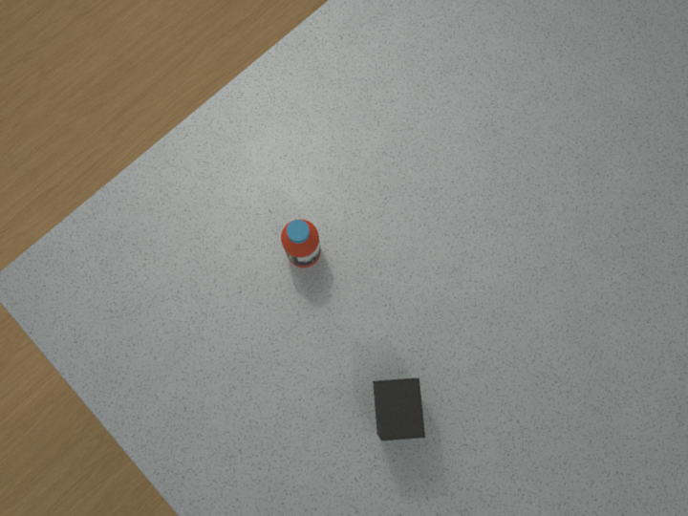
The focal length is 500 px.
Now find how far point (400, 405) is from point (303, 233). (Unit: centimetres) about 25.9 cm
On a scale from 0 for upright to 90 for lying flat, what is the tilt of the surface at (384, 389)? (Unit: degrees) about 90 deg
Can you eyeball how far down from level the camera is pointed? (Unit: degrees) about 76 deg
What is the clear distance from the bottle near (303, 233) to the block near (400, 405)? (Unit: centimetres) about 19.6 cm
